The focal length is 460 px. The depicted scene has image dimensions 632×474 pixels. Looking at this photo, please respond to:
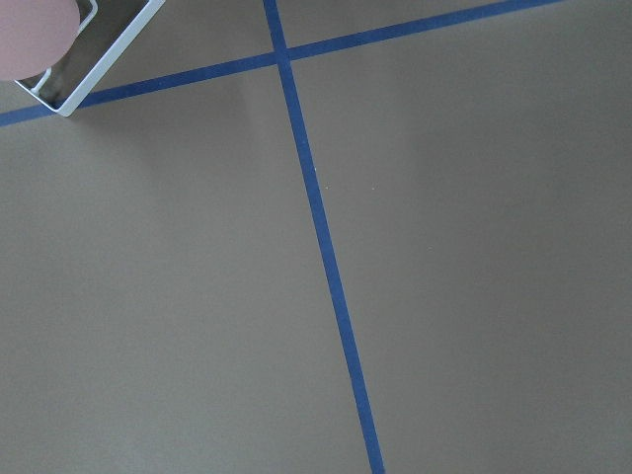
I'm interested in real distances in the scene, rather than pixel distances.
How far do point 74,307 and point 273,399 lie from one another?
16.8 centimetres

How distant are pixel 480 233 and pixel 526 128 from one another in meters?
0.09

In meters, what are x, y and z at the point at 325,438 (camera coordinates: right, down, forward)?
(0.007, 0.154, 0.356)

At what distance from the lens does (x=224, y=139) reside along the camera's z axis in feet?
1.16

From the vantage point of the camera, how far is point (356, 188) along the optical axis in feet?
1.17

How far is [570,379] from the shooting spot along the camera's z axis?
14.22 inches

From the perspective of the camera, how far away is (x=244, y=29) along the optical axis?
355 millimetres

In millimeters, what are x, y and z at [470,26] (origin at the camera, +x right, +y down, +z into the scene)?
(121, -168, 360)

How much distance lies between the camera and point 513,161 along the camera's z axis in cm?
36.1

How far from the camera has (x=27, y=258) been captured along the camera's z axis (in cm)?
35.0

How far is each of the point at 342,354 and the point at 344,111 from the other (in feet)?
0.62

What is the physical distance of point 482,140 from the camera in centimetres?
36.0

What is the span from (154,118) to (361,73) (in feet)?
0.54

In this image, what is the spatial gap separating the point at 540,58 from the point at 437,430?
303 mm

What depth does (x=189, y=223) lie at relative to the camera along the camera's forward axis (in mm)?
354

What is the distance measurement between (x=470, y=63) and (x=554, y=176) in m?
0.11

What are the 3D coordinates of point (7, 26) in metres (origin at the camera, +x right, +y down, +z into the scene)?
(-0.177, -0.122, 0.261)

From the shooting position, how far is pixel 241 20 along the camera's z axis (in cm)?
35.5
